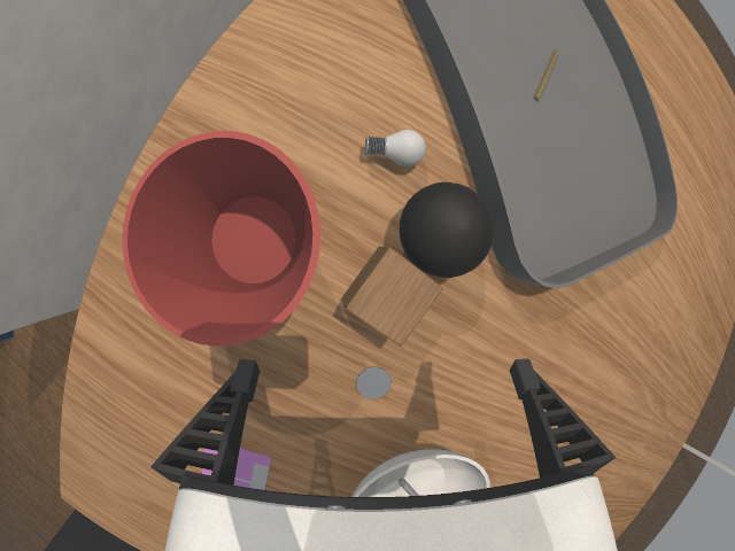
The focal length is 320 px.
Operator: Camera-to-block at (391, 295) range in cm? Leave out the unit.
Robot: 17.6
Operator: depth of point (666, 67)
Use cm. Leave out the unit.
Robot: 24.2
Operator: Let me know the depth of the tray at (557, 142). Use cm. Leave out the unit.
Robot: 21.9
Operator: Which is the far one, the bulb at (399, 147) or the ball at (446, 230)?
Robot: bulb
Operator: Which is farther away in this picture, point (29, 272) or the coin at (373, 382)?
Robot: point (29, 272)
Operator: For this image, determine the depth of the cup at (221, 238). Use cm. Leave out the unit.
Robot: 19.1
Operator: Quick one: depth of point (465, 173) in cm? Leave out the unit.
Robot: 21.3
